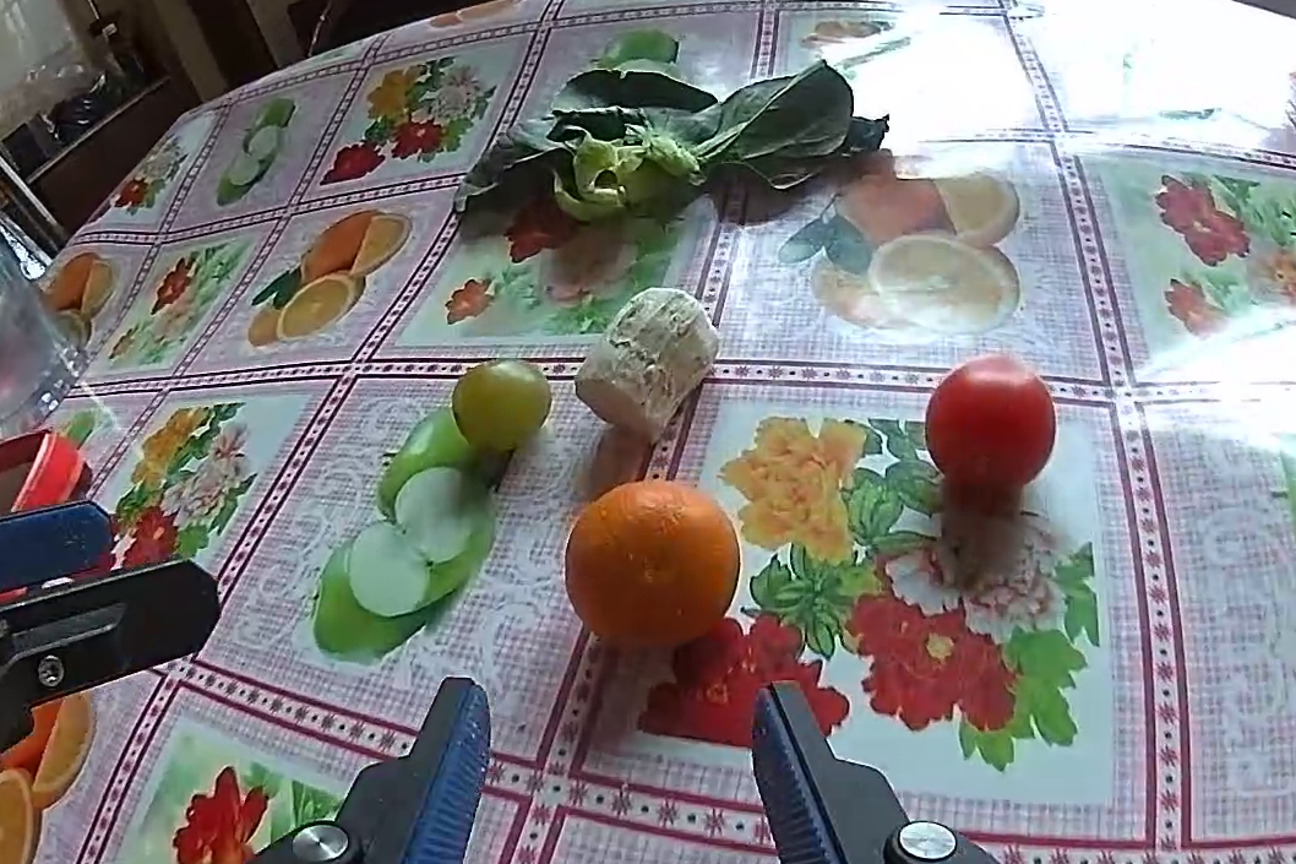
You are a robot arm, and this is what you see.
Operator: Suppose a hand passes sideways just in front of the lens, blocking the red tomato at pixel (992, 416) earlier than the orange at pixel (652, 553). From which side, right or left, did it enter?
Robot: right
Operator: Spin the picture a full turn in its own plane. Which side of the orange at pixel (652, 553) is the red tomato at pixel (992, 416) on then, left or right?
Robot: right
